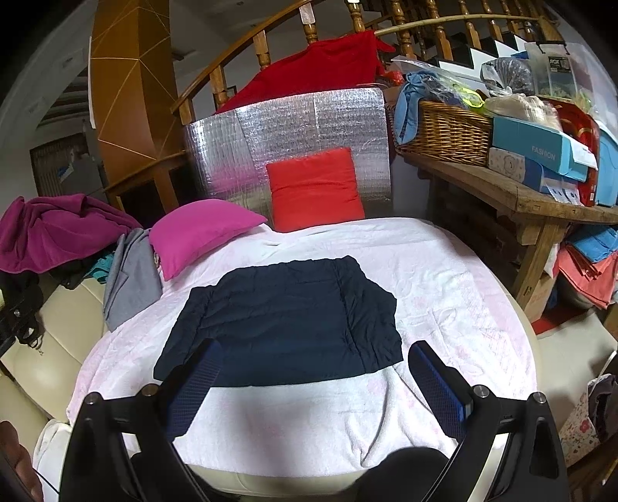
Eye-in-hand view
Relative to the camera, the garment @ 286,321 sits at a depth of 44.2 centimetres.
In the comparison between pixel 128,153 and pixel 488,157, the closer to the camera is pixel 488,157.
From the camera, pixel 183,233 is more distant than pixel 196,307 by 17.2 centimetres.
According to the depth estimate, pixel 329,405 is 34.1 centimetres from the camera.
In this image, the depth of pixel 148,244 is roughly 76.1 centimetres.
